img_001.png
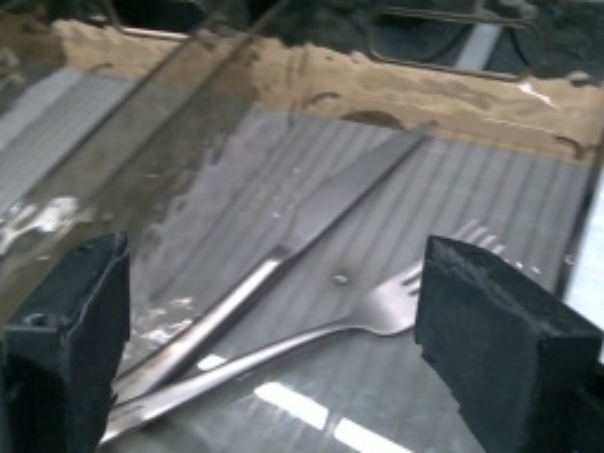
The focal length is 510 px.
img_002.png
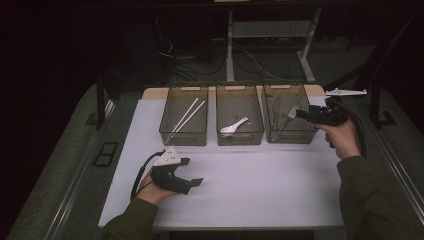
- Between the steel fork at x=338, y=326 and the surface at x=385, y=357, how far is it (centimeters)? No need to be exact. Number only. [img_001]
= 2
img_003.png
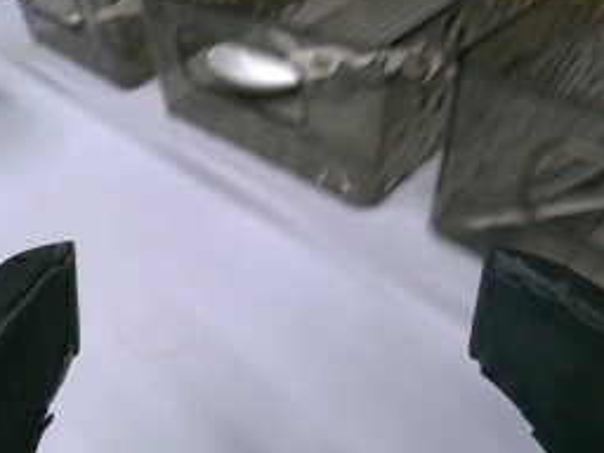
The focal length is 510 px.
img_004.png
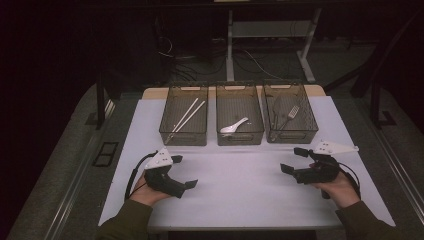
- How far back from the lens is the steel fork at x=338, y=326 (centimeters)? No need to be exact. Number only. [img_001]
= 22
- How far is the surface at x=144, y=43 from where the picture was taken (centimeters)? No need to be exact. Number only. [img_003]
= 32
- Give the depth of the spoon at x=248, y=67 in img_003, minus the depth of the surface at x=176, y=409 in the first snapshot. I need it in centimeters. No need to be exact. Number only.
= 4
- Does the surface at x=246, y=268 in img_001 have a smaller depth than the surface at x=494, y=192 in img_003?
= Nope.
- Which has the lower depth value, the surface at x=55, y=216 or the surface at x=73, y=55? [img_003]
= surface at x=55, y=216
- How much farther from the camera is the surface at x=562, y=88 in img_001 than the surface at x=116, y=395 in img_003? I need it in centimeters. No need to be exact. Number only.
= 10
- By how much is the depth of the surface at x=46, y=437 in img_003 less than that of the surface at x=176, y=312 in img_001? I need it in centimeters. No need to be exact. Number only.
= 7
